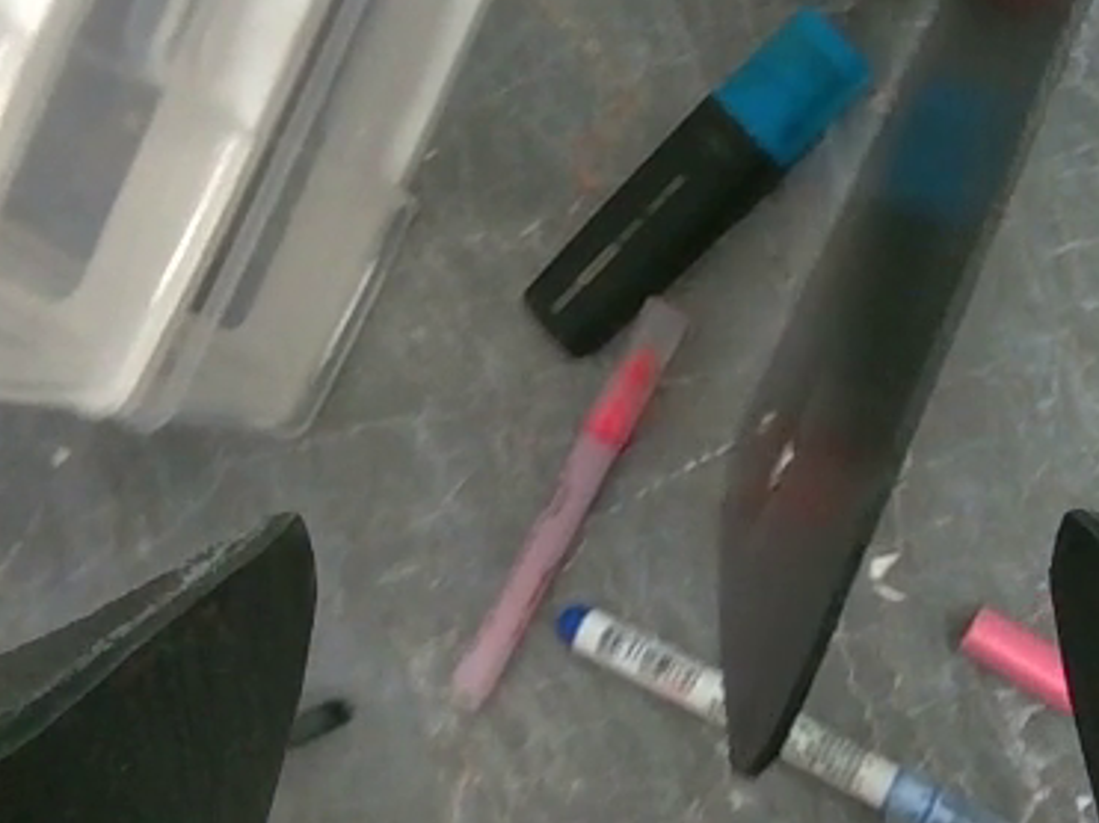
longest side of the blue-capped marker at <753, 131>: 10.4 cm
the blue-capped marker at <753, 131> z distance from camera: 31.7 cm
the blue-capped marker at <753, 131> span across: 2.7 cm
